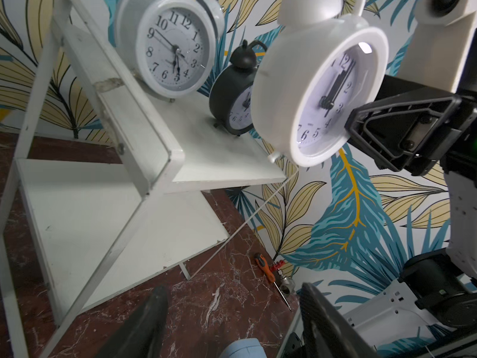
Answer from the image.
gripper tip distance to the black twin-bell clock at (232, 105) ... 8.4in
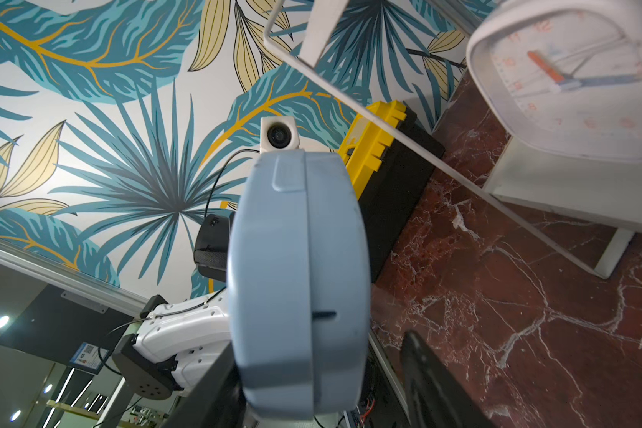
gripper tip distance to the white rounded-square clock at (577, 85) ... 6.4in
